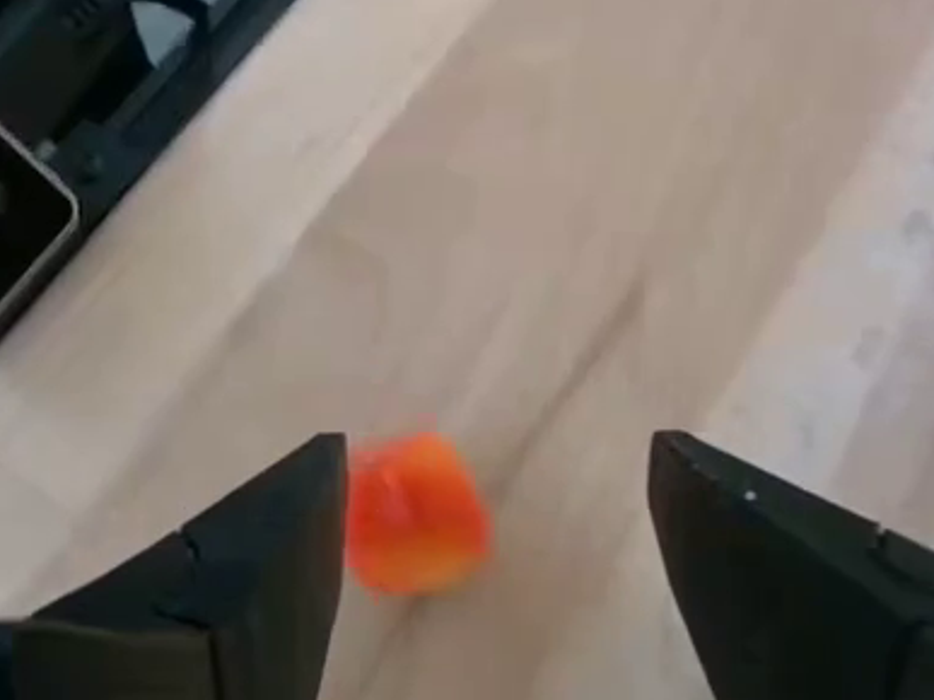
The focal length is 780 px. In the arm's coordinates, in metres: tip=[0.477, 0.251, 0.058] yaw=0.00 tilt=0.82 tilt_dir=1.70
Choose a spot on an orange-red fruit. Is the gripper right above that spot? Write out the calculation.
Orange-red fruit: pixel (421, 532)
Going straight down, the gripper lands at: (508, 527)
Offset right in the image ≈ -0.014 m
Offset up in the image ≈ -0.006 m
Image right, in the arm's axes = (cos(yaw), sin(yaw)) = (cos(0.00), sin(0.00)) = (1.000, 0.000)
Image up, in the arm's axes = (-sin(yaw), cos(yaw)) = (0.000, 1.000)
Move = offset right × image right + offset up × image up = -0.014 × (1.000, 0.000) + (-0.006) × (0.000, 1.000) = (-0.014, -0.006) m
Target = tip + move = (0.477, 0.251) + (-0.014, -0.006) = (0.463, 0.245) m
Distance to move = √((-0.014)² + (-0.006)²) = 0.015 m
Lined up (within 0.02 m)? 0.015 < 0.02, so yes
